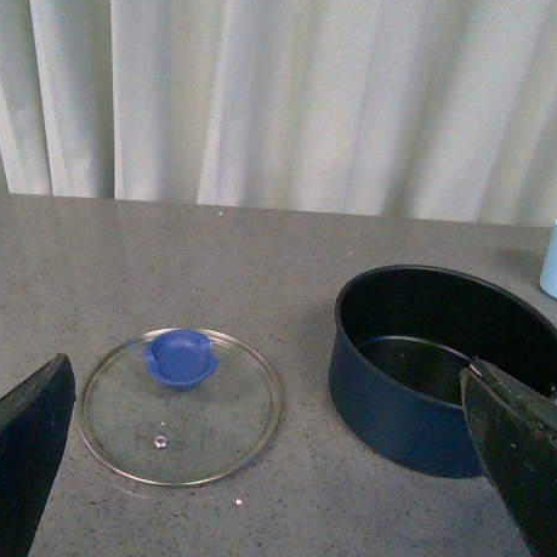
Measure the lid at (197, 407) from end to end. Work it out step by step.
Real size ≈ 16.5 cm
Edge pixels: (81, 407), (280, 407)
Size in pixels = 280 - 81 = 199 px
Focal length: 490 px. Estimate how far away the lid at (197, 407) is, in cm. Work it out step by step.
Depth = focal length * real size / size in pixels = 490 * 16.5 / 199 = 40.6 cm
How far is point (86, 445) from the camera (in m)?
0.358
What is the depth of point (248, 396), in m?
0.414
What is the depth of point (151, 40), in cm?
61.0
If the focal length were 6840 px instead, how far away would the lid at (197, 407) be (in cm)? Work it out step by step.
Depth = focal length * real size / size in pixels = 6840 * 16.5 / 199 = 567.1 cm
